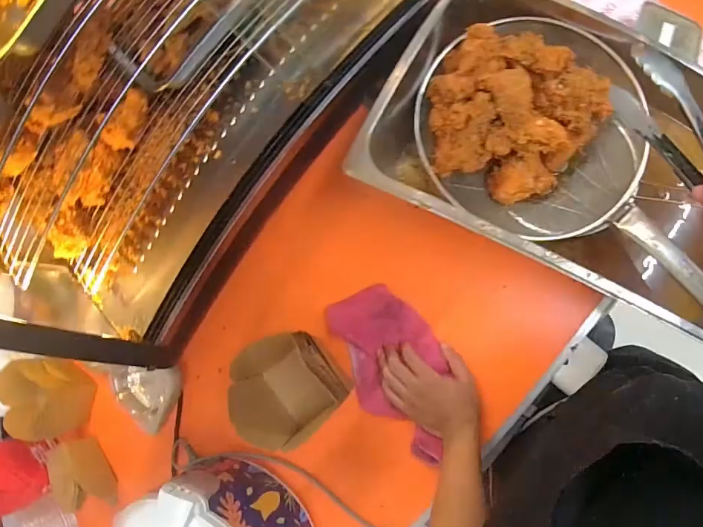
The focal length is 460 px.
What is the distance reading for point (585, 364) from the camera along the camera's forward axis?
21.21 inches

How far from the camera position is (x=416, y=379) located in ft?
1.833

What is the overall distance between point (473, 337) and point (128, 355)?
548 mm

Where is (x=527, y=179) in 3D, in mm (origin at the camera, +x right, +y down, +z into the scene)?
(213, -107, 527)

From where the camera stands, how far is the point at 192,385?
2.273 ft

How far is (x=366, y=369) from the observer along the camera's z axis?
619 millimetres

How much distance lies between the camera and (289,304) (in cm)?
66.0

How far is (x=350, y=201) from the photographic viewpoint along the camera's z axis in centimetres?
68.8

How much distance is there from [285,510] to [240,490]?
0.073 meters

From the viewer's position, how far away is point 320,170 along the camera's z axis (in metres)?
0.704

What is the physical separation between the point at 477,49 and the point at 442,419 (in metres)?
0.463

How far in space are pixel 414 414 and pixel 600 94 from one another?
1.589ft

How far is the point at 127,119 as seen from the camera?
1.745 ft

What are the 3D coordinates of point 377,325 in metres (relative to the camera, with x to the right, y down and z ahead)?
(0.035, 0.084, 0.611)

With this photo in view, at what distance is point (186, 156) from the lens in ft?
1.933

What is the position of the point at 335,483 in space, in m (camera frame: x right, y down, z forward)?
(-0.036, 0.324, 0.625)
